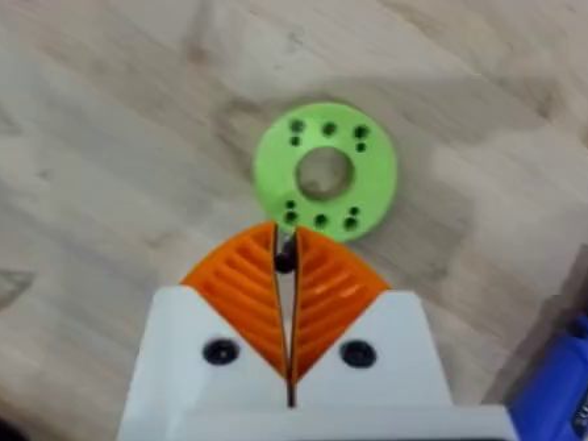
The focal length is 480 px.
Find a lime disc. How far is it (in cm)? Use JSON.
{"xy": [324, 169], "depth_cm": 31.5}
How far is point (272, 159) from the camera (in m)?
0.304
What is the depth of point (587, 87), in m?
0.300
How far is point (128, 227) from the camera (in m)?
0.337
